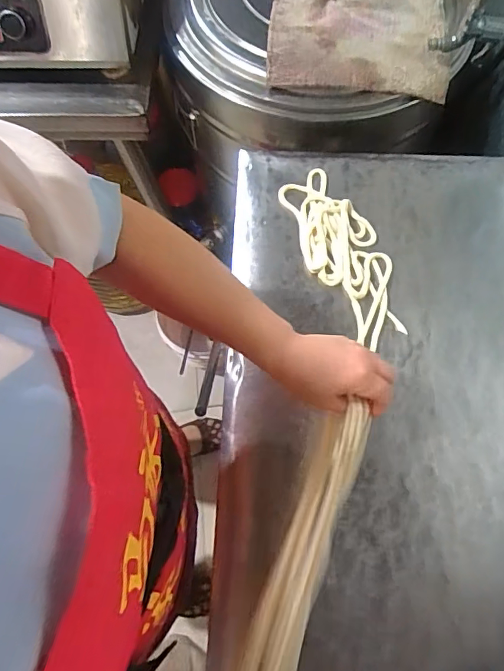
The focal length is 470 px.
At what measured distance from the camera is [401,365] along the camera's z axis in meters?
0.532

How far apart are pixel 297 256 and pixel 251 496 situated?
0.885ft

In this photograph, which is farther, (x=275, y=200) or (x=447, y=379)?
(x=275, y=200)

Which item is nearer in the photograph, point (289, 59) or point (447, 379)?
point (447, 379)

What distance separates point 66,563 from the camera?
0.230m

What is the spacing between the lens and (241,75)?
619 mm

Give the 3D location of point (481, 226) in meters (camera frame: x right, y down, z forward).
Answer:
(0.292, -0.142, 0.565)

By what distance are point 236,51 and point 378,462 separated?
57.1 cm

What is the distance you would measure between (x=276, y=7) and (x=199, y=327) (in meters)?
0.532

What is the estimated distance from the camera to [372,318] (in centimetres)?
54.4

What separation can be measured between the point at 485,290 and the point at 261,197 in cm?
30.0

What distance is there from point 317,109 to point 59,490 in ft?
1.837

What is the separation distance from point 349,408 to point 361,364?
0.158 ft

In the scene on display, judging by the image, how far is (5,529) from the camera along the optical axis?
0.222 meters

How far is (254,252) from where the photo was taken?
1.893 feet

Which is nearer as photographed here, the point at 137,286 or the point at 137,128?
the point at 137,286

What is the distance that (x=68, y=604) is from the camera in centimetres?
22.8

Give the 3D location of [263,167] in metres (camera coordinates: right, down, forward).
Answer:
(0.018, -0.235, 0.619)

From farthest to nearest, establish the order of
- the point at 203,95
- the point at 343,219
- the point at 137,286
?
the point at 203,95
the point at 343,219
the point at 137,286

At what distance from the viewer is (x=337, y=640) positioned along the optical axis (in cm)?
46.4

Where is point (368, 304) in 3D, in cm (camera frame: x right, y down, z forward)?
(14.0, -4.2, 54.8)

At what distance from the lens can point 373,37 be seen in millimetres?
607

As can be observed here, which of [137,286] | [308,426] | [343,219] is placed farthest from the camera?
[343,219]
